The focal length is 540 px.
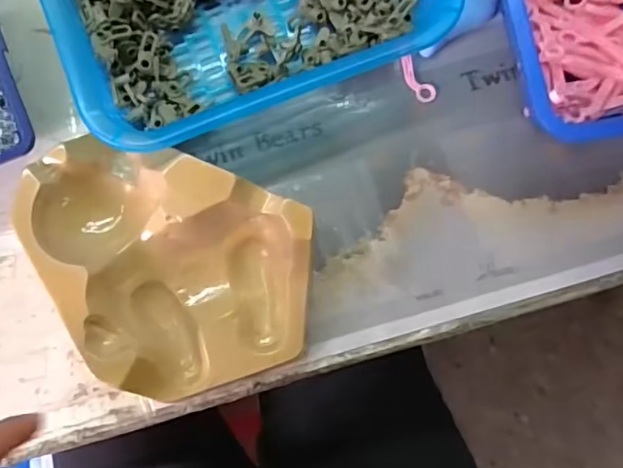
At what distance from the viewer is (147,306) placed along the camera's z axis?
341 millimetres

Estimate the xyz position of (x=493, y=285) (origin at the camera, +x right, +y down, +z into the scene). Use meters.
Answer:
(0.118, 0.033, 0.391)

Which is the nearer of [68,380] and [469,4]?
[68,380]

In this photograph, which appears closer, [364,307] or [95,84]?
[95,84]

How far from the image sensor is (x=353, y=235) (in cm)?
38.8

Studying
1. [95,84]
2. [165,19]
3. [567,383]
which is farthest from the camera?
[567,383]

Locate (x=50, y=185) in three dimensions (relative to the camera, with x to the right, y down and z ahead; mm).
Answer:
(-167, -31, 323)

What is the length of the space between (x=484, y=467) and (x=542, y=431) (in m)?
0.127

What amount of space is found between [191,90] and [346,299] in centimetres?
18.5

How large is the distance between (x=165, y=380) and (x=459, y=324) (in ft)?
0.651

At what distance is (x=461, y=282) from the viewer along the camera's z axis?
1.286 ft

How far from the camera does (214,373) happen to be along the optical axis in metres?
0.332

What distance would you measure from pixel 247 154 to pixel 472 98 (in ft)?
0.548

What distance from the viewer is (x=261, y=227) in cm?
34.9

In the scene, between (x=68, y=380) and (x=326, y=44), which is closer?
(x=68, y=380)

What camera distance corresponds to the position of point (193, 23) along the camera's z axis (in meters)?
0.393

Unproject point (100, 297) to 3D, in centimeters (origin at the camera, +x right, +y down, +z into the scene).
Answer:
(-13.4, 3.9, 32.7)

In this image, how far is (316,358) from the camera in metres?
0.370

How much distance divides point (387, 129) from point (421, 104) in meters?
0.032

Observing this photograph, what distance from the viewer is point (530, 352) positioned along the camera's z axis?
1.145 meters

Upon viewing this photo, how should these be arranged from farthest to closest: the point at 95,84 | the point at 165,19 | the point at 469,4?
the point at 469,4 > the point at 165,19 > the point at 95,84

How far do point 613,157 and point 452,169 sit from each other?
0.115 meters

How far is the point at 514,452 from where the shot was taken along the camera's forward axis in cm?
110.4
